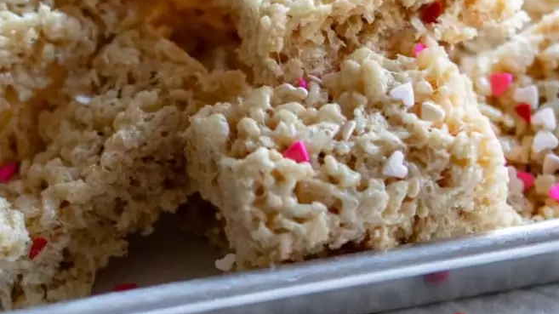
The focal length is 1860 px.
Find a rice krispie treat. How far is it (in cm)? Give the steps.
Position in the image: (350, 162)
Opposite edges: (192, 177), (499, 145)
Size in pixels = sqrt((499 - 192)^2 + (177 - 145)^2) = 309 px
Actual size: about 6.0 cm
Depth = focal length * actual size / size in pixels = 1860 * 6.0 / 309 = 36.1 cm
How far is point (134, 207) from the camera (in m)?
0.383
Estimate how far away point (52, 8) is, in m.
0.390
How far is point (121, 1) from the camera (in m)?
0.394
